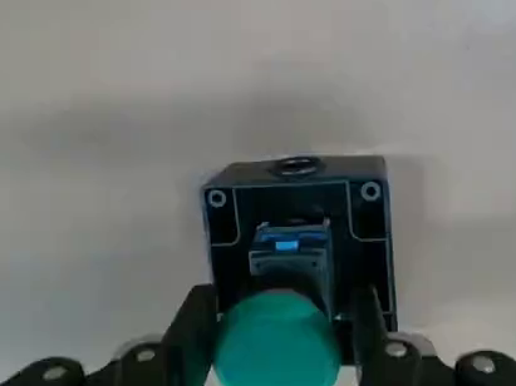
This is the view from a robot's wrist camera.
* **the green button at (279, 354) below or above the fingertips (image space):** below
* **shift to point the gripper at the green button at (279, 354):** left 0.1 cm / down 0.3 cm
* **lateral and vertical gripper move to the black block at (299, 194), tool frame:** right 0.3 cm / up 2.9 cm
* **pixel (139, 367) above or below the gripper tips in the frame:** below
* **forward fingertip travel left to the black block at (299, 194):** 2.7 cm
